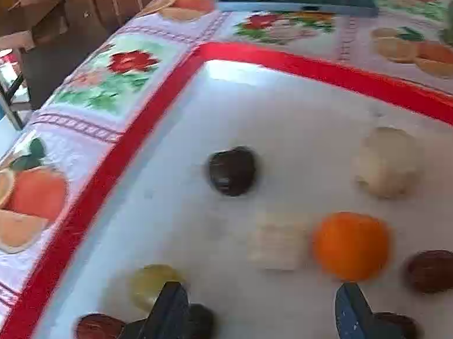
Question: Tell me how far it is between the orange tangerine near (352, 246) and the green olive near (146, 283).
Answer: About 4 inches.

